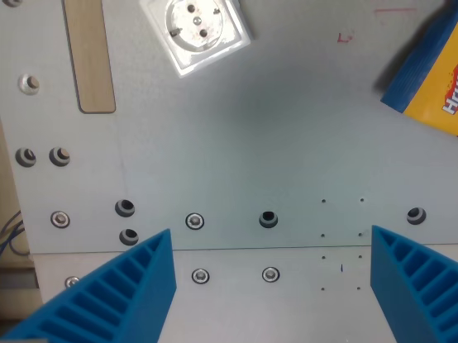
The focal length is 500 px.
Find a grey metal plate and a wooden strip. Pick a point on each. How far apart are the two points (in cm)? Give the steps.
Grey metal plate: at (273, 132), depth: about 43.9 cm
Wooden strip: at (88, 54), depth: about 41.2 cm
Offset across the image: about 16.3 cm
Depth offset = 43.9 - 41.2 = 2.7 cm
Total distance = sqrt(offset across the image^2 + depth offset^2) = sqrt(16.3^2 + 2.7^2) = 16.5 cm
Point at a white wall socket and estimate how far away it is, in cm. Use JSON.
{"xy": [195, 30], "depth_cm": 37.1}
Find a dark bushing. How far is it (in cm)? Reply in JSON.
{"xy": [268, 219], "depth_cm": 47.5}
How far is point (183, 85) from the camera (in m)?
0.42
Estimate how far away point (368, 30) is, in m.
0.41
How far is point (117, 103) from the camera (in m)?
0.43
